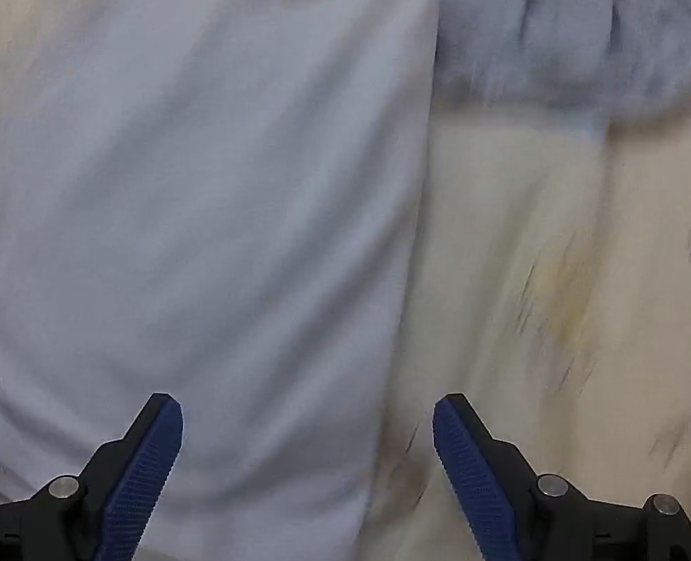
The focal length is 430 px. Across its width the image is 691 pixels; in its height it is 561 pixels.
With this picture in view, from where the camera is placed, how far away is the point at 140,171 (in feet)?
0.593

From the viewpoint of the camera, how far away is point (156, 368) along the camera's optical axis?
143mm

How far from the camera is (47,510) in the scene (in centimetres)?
5.6

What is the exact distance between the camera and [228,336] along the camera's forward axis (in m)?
0.146

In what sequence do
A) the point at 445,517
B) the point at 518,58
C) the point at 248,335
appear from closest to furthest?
the point at 445,517 < the point at 248,335 < the point at 518,58

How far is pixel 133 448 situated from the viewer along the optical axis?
78mm

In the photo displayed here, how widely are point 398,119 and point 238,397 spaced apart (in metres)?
0.131

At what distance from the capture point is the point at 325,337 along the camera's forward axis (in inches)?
5.60

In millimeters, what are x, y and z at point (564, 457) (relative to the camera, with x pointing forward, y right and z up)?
(118, 72, -56)

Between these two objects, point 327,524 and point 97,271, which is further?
point 97,271

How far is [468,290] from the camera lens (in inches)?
5.60

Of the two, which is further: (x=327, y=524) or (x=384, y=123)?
(x=384, y=123)

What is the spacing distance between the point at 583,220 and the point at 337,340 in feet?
0.341

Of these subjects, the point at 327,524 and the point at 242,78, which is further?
the point at 242,78

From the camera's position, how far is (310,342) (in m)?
0.142

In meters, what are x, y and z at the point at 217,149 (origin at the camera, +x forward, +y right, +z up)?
(0.181, -0.057, 0.060)

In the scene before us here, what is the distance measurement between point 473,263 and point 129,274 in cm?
13.2

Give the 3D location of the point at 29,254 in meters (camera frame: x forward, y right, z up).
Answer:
(0.167, -0.152, 0.014)

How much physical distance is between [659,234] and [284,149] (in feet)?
0.532

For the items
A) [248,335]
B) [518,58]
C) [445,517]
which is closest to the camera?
[445,517]

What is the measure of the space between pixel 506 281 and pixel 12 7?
604 mm

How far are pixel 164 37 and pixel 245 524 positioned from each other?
10.93 inches

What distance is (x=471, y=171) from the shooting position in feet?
0.530
